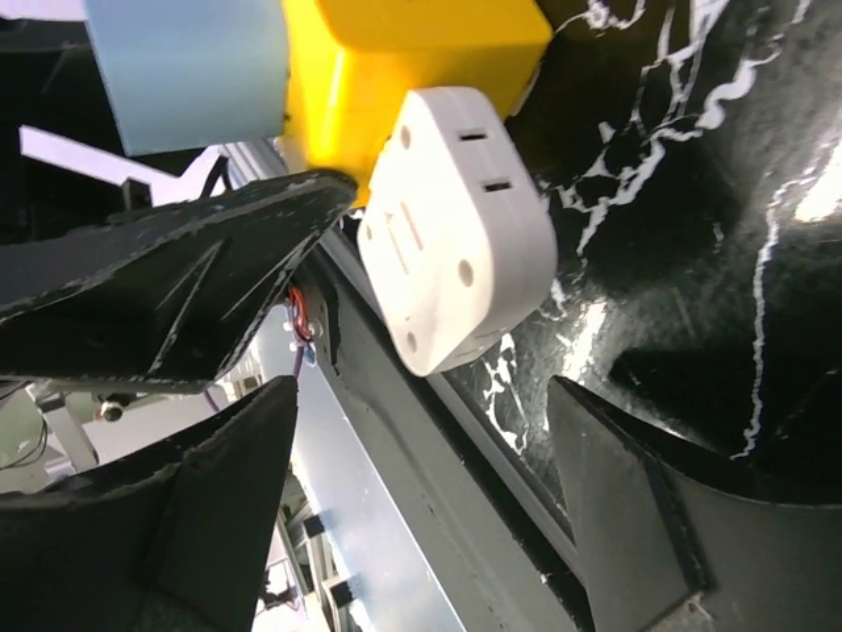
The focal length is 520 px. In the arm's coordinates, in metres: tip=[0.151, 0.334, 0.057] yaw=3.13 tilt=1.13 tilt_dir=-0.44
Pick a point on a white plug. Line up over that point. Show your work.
White plug: pixel (454, 224)
Where the gripper would land: (544, 349)
Gap right in the picture: about 0.020 m (as if seen from straight overhead; perspective puts the point's pixel left of the landing spot)
Gap up in the picture: about 0.054 m
Picture right, in the arm's axes = (cos(yaw), sin(yaw)) = (cos(3.13), sin(3.13)) = (-1.000, 0.012)
Picture up, in the arm's axes = (-sin(yaw), cos(yaw)) = (-0.012, -1.000)
Move = gap right * picture right + gap up * picture up = 0.020 * (-1.000, 0.012) + 0.054 * (-0.012, -1.000) = (-0.021, -0.054) m
Target = tip + move = (0.151, 0.334) + (-0.021, -0.054) = (0.130, 0.280) m
Distance to move = sqrt((-0.021)^2 + (-0.054)^2) = 0.058 m
Already lined up (within 0.02 m)? 0.058 >= 0.02, so no
